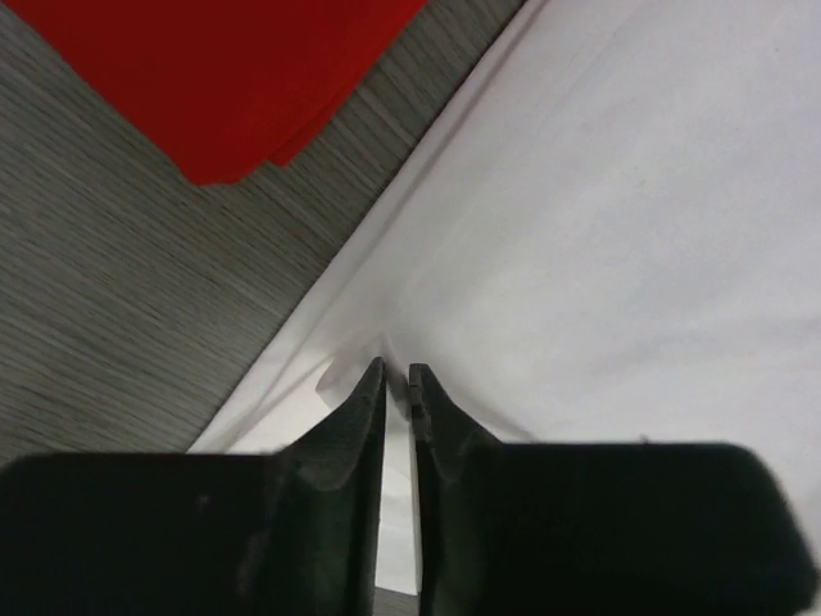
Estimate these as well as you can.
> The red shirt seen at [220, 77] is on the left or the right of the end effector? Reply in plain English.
For alignment with the red shirt seen at [220, 77], the direction of travel is left.
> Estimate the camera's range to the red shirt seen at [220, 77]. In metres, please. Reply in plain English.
The depth at the red shirt seen at [220, 77] is 0.093 meters.
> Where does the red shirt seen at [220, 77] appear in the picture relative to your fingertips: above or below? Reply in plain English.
In the picture, the red shirt seen at [220, 77] is above the fingertips.
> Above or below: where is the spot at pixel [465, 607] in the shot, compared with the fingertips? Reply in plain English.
In the shot, the spot at pixel [465, 607] is below the fingertips.
